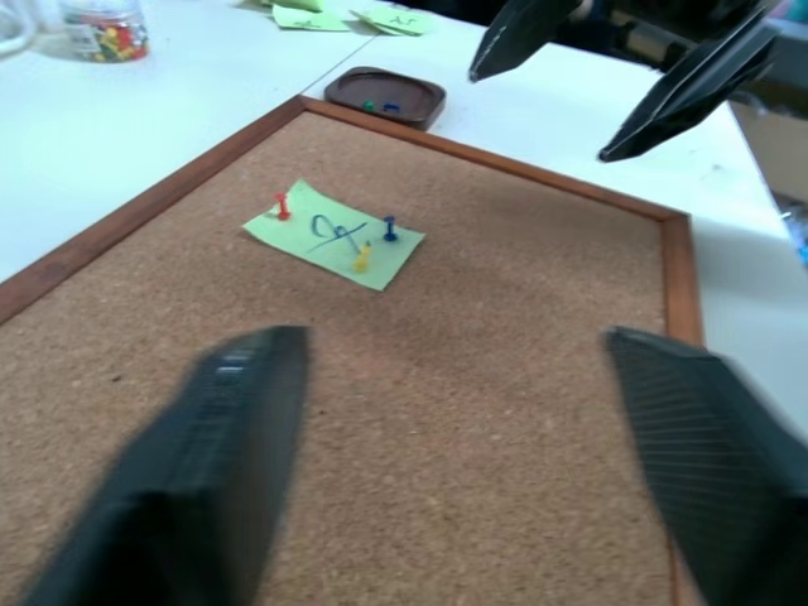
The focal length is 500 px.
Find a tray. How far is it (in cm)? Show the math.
Pixel: (385, 97)
Edge pixels: (336, 79), (441, 111)
Size in pixels = √((441 − 336)² + (111 − 79)²) = 110 px
Actual size ≈ 9.2 cm
Distance = focal length × actual size ÷ size in pixels = 500 × 9.2 ÷ 110 = 41.8 cm
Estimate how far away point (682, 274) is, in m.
0.277
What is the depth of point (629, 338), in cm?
9.6
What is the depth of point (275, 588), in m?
0.143
